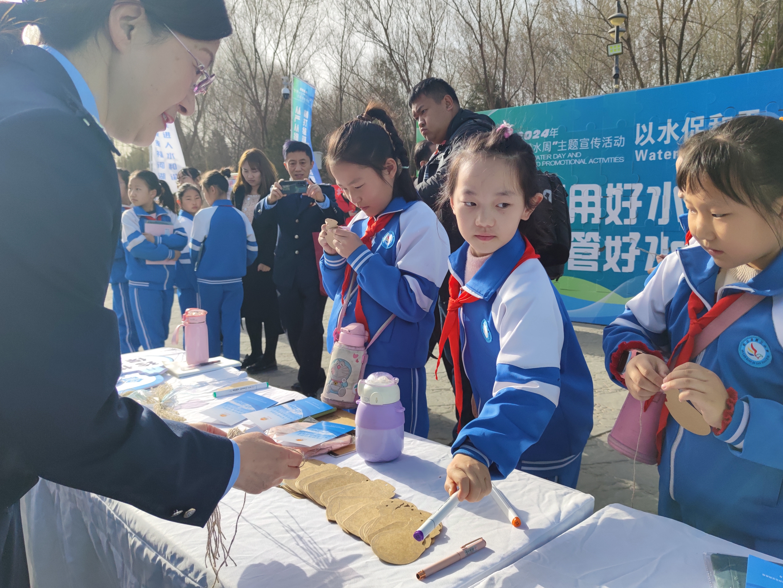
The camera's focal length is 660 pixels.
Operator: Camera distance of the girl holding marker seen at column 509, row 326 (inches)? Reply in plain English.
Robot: Relative to the camera, the girl holding marker seen at column 509, row 326 sits at a depth of 61.4 inches.
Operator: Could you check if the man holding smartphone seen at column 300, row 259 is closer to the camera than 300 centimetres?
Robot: No.
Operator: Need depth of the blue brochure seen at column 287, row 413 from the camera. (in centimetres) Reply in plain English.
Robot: The estimated depth of the blue brochure seen at column 287, row 413 from the camera is 188.1 centimetres.
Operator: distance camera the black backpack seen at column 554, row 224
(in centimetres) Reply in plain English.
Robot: The z-distance from the camera to the black backpack seen at column 554, row 224 is 284.4 centimetres.
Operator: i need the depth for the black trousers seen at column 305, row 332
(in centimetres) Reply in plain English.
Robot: The z-distance from the camera to the black trousers seen at column 305, row 332 is 391.7 centimetres.
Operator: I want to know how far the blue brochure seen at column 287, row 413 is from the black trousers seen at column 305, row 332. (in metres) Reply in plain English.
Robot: The black trousers seen at column 305, row 332 lies at a distance from the blue brochure seen at column 287, row 413 of about 2.054 metres.
